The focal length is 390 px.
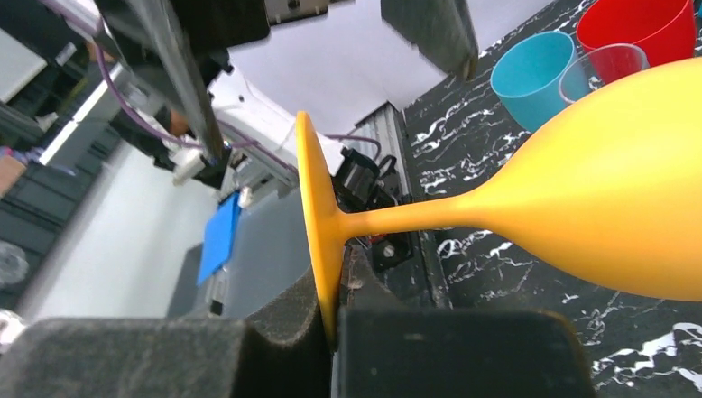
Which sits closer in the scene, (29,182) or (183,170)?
(183,170)

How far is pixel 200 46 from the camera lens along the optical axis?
17.5 cm

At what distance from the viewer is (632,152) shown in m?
0.100

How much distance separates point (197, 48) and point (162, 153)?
1622 mm

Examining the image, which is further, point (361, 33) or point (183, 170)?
point (183, 170)

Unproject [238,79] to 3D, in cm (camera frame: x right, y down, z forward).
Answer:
(-14.3, -15.2, 50.6)

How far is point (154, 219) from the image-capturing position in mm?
2542

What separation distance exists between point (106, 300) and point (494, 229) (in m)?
2.453

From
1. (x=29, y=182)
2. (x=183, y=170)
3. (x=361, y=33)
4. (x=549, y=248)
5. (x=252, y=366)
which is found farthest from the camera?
(x=29, y=182)

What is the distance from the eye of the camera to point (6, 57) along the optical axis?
8.105 feet

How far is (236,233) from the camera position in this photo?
40.78 inches

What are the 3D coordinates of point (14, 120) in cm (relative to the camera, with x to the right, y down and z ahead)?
(-199.9, -46.7, 236.8)

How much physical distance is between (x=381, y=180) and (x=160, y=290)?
6.860 ft

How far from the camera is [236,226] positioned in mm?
1052

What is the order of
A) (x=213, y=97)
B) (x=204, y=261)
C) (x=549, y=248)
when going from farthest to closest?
(x=204, y=261)
(x=213, y=97)
(x=549, y=248)

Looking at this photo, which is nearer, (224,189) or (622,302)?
(622,302)

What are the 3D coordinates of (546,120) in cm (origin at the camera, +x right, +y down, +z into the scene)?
(19.4, -7.8, 38.2)

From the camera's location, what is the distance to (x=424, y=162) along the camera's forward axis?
670mm

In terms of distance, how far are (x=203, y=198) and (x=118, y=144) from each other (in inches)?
25.28

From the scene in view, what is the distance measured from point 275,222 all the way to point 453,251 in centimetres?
50.3

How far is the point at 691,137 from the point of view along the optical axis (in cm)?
9.5

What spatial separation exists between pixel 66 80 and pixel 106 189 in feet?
3.036

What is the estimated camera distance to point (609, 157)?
10.3 cm
